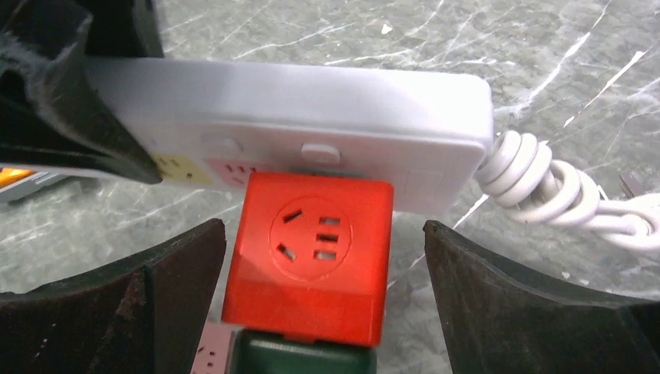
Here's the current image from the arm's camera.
The range offset of pixel <572, 19> beyond pixel <234, 138> is 6.3 in.
From the viewpoint of this photo, pixel <352, 177> is 5.5 in away.
In camera coordinates, pixel <255, 129> has a depth of 4.9 in.
